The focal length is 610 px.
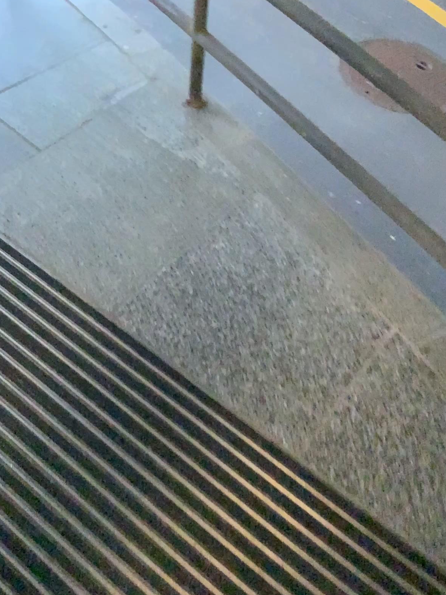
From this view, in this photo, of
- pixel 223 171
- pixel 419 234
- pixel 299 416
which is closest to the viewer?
pixel 299 416

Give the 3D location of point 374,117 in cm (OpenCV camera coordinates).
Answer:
(88, -105, 356)

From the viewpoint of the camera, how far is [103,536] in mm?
1125

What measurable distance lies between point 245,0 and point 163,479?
3.61 m

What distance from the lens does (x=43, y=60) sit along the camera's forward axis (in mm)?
1999

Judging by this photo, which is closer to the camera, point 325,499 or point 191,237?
point 325,499

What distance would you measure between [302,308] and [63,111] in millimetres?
976

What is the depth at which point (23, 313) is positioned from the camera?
4.59ft

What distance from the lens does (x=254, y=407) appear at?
1.32 meters

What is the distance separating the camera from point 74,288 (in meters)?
1.45

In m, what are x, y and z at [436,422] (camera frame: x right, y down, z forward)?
(0.47, 0.27, 1.34)

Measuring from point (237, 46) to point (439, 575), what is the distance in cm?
345

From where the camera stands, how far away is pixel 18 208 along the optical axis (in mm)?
1593

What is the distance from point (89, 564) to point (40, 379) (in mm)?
402

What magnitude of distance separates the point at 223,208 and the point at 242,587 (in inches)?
37.8

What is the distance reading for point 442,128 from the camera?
114 centimetres

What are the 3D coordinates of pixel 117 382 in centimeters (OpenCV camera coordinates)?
(-23, 19, 132)

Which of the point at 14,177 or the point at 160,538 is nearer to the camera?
the point at 160,538

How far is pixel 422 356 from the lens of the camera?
1441 millimetres

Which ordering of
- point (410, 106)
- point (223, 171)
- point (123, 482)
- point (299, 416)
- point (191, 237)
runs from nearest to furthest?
point (410, 106)
point (123, 482)
point (299, 416)
point (191, 237)
point (223, 171)

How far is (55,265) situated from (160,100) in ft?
2.42

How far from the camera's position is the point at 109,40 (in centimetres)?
210

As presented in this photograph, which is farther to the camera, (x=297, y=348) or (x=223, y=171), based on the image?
(x=223, y=171)
